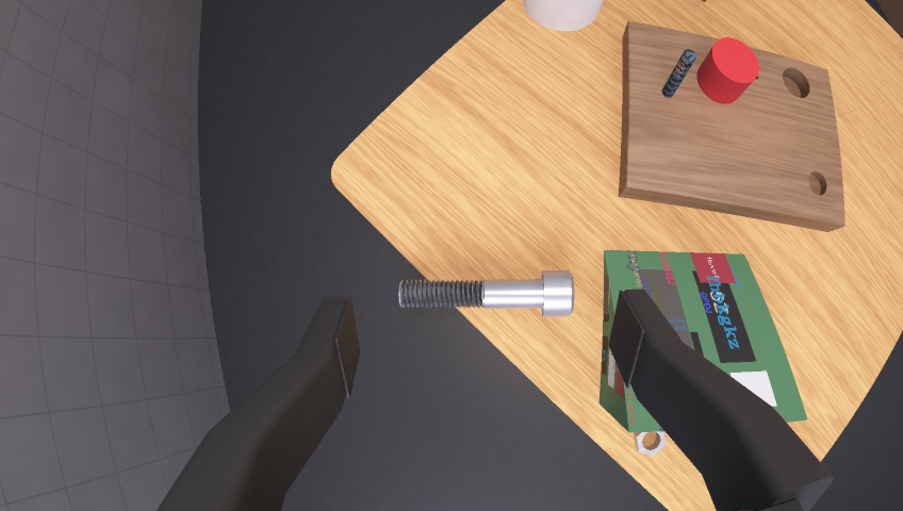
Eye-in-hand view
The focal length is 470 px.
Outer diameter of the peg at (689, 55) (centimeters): 0.7 cm
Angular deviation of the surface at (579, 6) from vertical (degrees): 3 degrees
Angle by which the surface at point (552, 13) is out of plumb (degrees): 4 degrees
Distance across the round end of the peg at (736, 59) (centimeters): 3.1 cm
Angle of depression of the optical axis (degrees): 79 degrees
